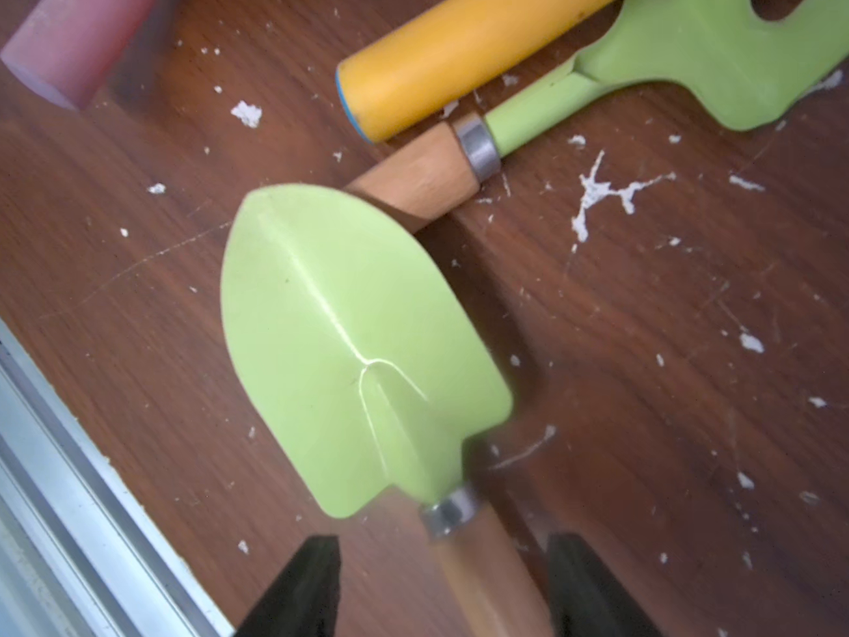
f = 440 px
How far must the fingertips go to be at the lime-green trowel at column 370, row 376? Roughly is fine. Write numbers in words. five centimetres
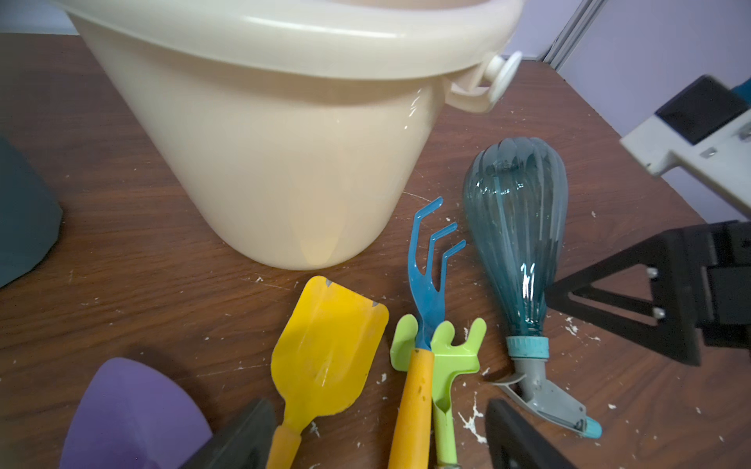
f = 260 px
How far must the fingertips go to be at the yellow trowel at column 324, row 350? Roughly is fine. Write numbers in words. eleven centimetres
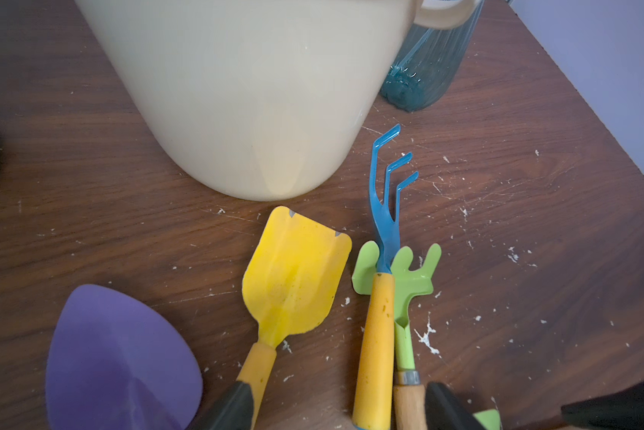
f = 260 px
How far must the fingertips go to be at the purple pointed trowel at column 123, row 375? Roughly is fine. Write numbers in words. fifteen centimetres
